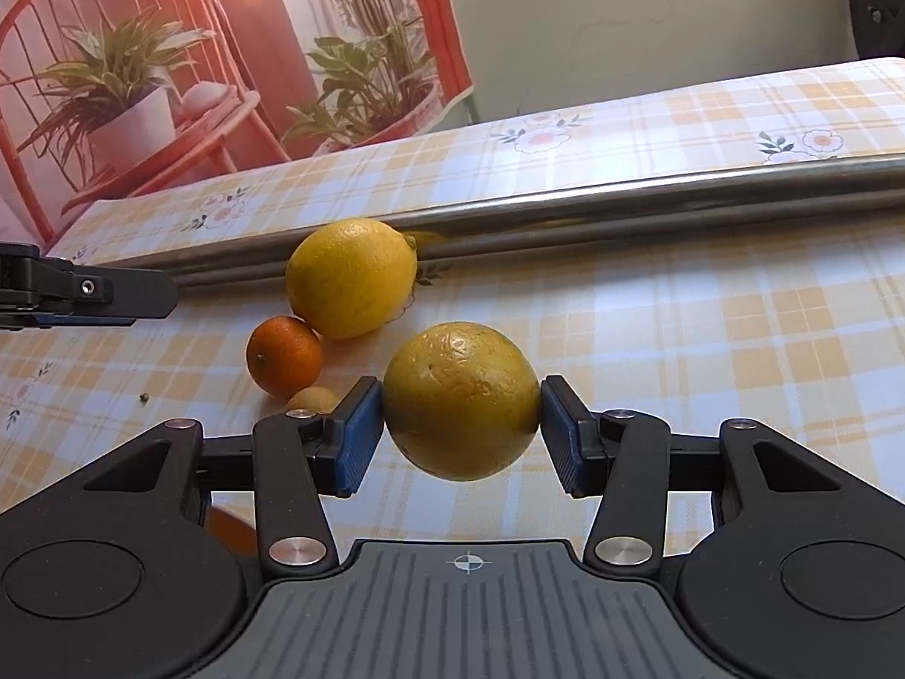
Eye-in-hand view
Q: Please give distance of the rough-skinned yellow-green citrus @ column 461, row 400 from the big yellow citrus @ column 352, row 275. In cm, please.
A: 13.7
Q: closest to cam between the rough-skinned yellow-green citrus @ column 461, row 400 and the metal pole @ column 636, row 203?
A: rough-skinned yellow-green citrus
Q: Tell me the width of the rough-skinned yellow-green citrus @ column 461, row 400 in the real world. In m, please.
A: 0.037
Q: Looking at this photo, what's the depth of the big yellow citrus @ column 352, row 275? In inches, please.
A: 9.6
